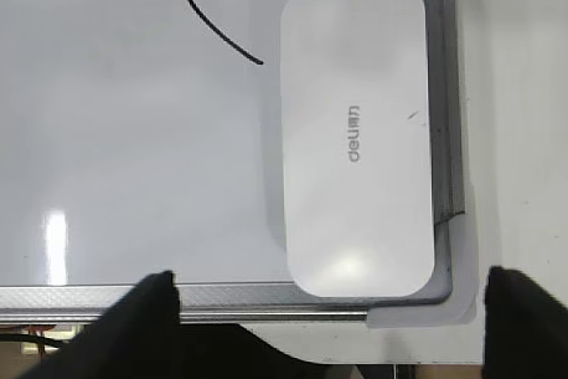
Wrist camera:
The distance separating the eraser from the fingertips is 12 centimetres.
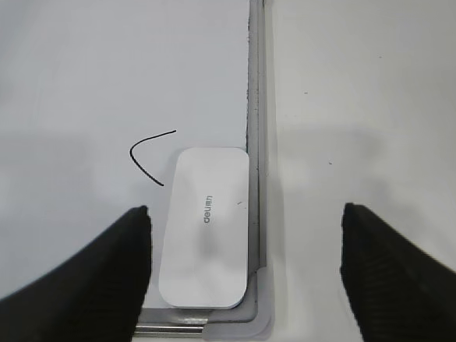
The distance separating the eraser from the fingertips is 16 centimetres.
